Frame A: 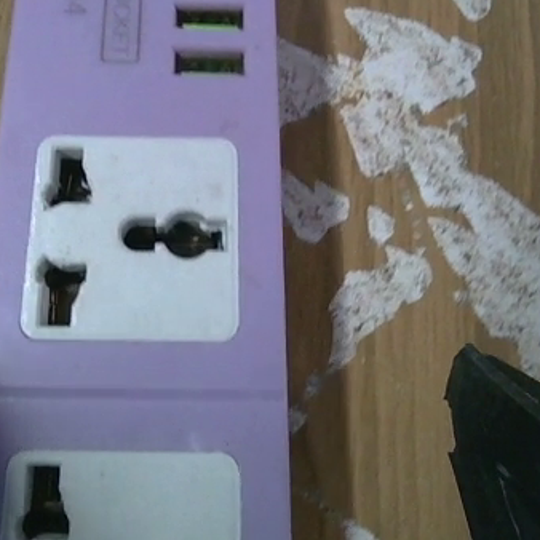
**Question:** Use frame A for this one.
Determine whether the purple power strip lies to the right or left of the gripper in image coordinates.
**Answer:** Left

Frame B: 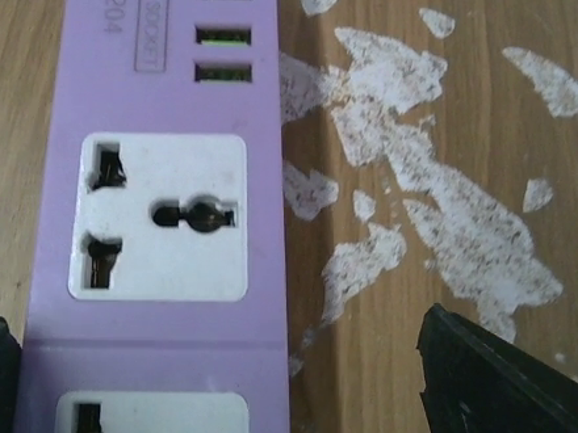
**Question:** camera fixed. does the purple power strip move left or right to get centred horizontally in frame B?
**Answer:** Right

